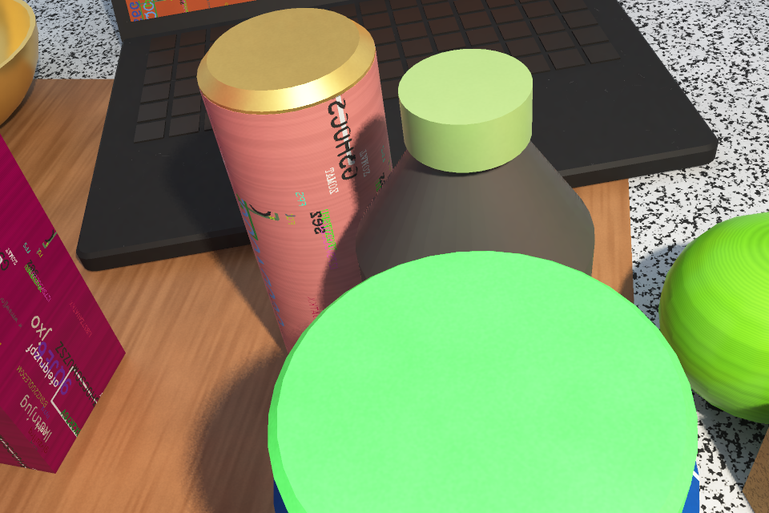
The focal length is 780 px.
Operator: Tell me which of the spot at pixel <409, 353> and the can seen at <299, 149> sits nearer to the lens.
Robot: the spot at pixel <409, 353>
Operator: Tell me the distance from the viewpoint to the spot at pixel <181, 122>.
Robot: 0.424 meters
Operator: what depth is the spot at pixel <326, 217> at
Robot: 0.241 meters
